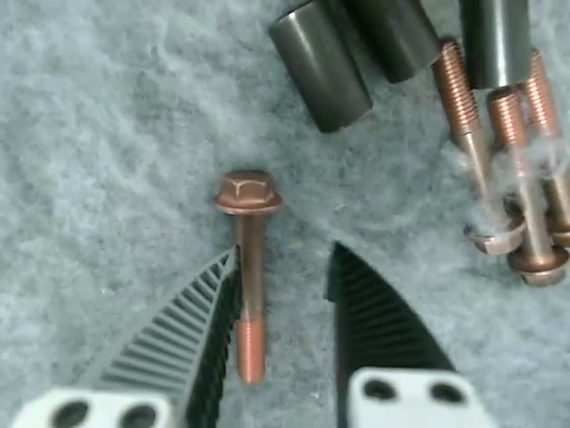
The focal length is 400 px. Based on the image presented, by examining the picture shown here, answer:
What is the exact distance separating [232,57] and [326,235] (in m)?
0.059

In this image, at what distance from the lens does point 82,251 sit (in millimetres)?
118

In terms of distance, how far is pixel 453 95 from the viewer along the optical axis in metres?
0.119

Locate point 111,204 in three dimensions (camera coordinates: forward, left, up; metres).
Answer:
(0.115, 0.047, 0.002)

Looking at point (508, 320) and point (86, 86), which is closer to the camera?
point (86, 86)

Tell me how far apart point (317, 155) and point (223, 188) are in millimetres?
29

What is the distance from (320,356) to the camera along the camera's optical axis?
5.47 inches

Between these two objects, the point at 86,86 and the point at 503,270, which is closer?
the point at 86,86

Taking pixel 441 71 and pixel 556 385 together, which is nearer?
pixel 441 71

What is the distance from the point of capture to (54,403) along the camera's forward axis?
0.070 metres

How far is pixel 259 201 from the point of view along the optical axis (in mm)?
113

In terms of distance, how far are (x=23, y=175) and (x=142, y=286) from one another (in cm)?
4.5

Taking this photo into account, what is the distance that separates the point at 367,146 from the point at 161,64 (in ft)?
0.205

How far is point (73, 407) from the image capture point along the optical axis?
0.233 feet

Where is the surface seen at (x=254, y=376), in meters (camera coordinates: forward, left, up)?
(0.133, 0.008, -0.054)

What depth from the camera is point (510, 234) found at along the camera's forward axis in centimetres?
13.0

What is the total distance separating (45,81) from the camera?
10.3 centimetres

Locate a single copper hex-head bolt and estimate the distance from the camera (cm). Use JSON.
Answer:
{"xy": [249, 275], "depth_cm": 12.2}
